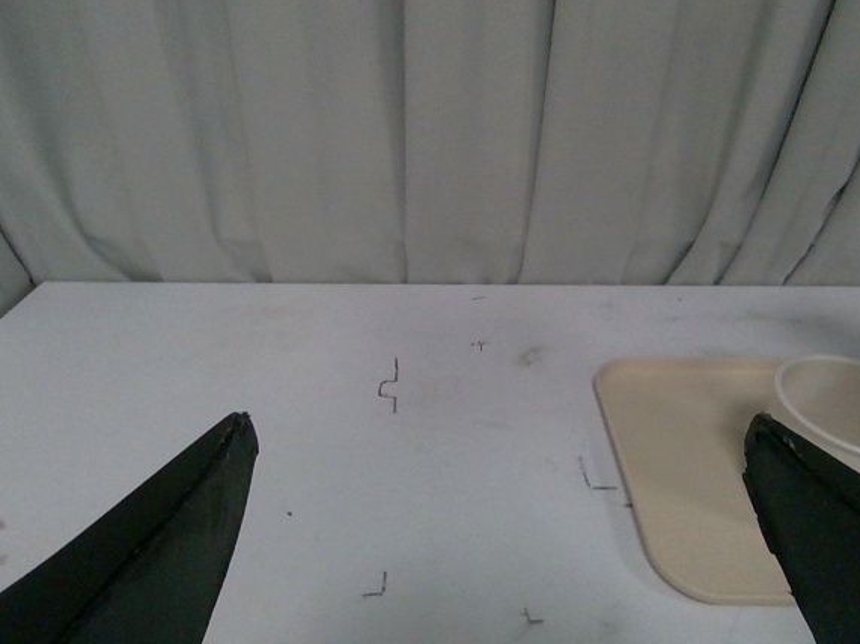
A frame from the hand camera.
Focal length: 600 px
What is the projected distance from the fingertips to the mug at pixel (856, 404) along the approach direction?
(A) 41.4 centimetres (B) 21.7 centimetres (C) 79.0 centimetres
(B)
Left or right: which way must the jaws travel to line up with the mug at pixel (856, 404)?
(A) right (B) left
(A)
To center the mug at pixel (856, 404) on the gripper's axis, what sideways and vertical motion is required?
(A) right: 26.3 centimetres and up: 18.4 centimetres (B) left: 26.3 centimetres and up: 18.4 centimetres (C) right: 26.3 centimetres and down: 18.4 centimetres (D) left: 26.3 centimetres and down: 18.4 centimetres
(C)
